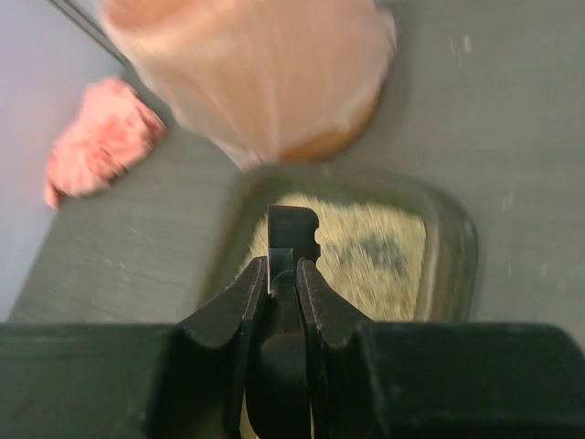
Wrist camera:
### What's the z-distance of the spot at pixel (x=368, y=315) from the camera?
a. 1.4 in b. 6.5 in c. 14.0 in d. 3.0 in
c

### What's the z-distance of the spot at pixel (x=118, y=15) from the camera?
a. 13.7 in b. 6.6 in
a

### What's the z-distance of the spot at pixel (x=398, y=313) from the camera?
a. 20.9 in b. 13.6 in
b

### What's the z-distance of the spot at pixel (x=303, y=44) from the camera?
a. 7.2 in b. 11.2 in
b

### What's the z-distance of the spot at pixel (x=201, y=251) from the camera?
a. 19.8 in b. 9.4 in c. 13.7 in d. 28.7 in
a

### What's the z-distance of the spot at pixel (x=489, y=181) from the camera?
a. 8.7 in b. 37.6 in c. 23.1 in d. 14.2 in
d

